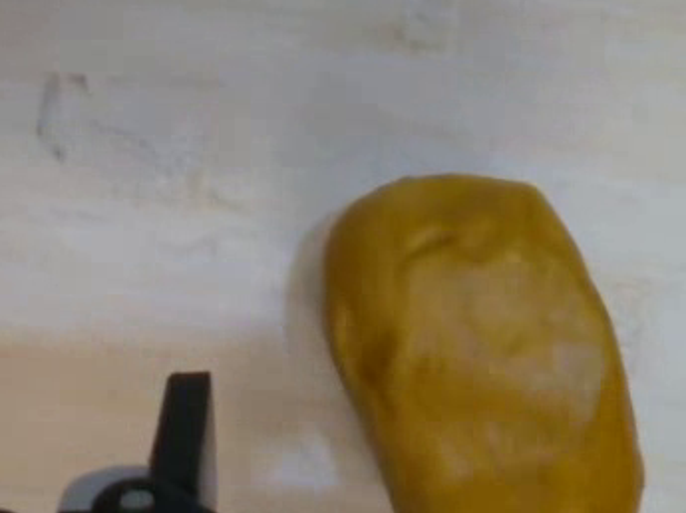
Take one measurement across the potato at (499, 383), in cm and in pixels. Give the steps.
Physical span ~ 5.4 cm
Edges: (366, 435), (615, 338)
Apparent span = sqrt((615 - 366)**2 + (435 - 338)**2) = 267 px
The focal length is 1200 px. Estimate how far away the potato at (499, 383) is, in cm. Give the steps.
Depth = focal length * physical span / apparent span = 1200 * 5.4 / 267 = 24.3 cm
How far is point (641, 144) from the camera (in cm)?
29.5
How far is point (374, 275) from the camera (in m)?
0.25
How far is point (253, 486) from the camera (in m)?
0.28
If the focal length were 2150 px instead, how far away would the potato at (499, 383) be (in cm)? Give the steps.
Depth = focal length * physical span / apparent span = 2150 * 5.4 / 267 = 43.5 cm
